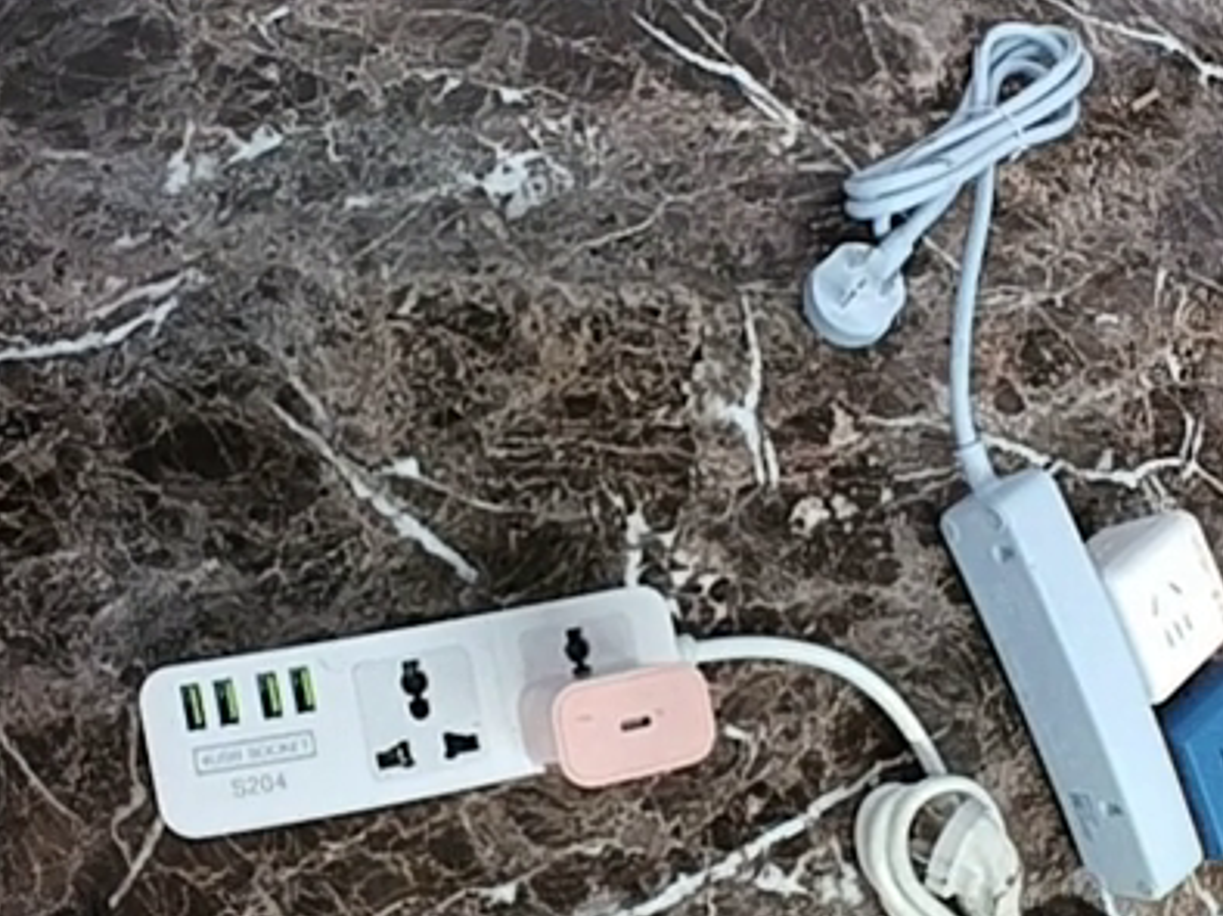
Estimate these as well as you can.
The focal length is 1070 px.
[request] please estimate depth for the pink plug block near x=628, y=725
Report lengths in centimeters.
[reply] approximately 26.5 centimeters
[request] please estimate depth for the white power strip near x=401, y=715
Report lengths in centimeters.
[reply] approximately 29.1 centimeters
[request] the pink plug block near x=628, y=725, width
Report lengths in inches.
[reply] approximately 1.1 inches
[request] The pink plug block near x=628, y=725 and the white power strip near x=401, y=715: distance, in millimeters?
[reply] approximately 68 millimeters
